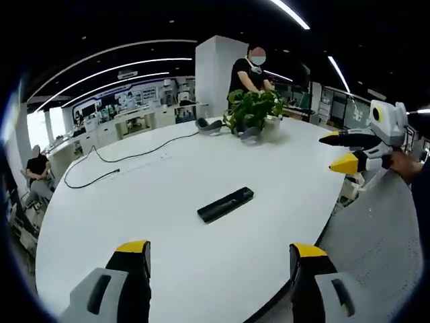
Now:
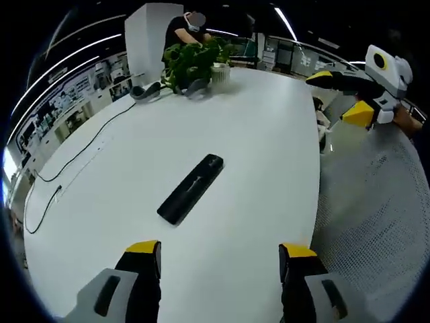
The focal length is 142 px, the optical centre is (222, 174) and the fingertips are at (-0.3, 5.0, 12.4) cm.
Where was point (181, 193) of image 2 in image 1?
[216, 205]
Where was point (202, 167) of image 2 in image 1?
[238, 193]
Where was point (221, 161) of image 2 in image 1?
[252, 194]
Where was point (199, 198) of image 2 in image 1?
[229, 212]
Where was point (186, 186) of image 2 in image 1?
[222, 202]
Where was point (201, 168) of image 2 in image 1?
[237, 194]
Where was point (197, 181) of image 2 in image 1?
[231, 201]
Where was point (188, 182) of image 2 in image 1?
[224, 200]
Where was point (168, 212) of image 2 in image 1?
[204, 214]
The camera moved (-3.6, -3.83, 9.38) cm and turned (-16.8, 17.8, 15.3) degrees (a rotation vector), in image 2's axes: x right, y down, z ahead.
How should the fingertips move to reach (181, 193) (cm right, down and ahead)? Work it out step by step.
Same point in image 1: (216, 205)
Lens distortion: small
Corrected for the turn = (216, 205) rotated by (16.8, -17.8, -15.3) degrees = (174, 170)
Disparity in y = 170 - 193 = -23 px
Pixels from centre = 170 - 174 = -4 px
Depth = (focal length × move down - pixels from centre × move ahead) / disparity = (142 × (-3.83) - (-4) × 9.38) / (-23) = (-543.86 - (-37.52)) / (-23) = -506.34 / (-23) = 22.0 cm
Right of the camera ≈ -6.7 cm
Down from the camera ≈ 3.1 cm
Offset = (right, down, depth) - fingertips = (-6.7, 3.1, 22.0) - (-0.3, 5.0, 12.4) = (-6.4, -1.9, 9.6) cm
Between the fingers? no
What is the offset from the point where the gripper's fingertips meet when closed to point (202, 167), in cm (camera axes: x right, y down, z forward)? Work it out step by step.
Same point in image 1: (238, 193)
Lens distortion: too large to triangulate
Depth ≈ 25.5 cm
Right of the camera = (x - centre x) × depth / focal length = (202 - 222) × 25.5 / 142 = -3.6 cm
Down from the camera = (y - centre y) × depth / focal length = (167 - 174) × 25.5 / 142 = -1.3 cm
Offset = (right, down, depth) - fingertips = (-3.6, -1.3, 25.5) - (-0.3, 5.0, 12.4) = (-3.3, -6.3, 13.1) cm
Between the fingers? no
